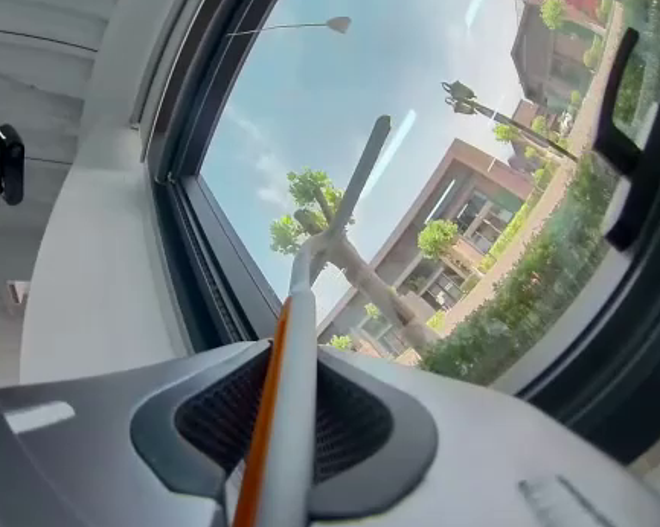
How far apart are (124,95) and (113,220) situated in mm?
947

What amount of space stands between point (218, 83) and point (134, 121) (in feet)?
2.662

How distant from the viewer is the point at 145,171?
549 mm

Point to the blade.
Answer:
[357, 186]

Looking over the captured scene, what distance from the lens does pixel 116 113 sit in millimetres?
695

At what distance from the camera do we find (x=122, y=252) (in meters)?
0.330

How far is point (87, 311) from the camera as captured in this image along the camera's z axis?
22.6 centimetres

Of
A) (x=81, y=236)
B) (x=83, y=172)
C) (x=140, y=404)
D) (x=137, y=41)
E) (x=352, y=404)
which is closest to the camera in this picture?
(x=140, y=404)

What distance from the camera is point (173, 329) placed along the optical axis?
0.304m

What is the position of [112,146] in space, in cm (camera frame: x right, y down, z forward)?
(-77.5, -40.0, 53.3)

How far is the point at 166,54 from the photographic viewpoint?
610mm

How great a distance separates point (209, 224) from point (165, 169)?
25.0cm

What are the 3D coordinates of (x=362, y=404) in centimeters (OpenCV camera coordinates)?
(1.2, 4.7, 7.4)

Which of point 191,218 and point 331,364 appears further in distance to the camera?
point 191,218

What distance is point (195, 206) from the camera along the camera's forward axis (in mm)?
461

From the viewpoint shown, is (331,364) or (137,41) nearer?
(331,364)

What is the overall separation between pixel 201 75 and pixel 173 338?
1.875ft

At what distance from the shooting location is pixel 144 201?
18.07 inches
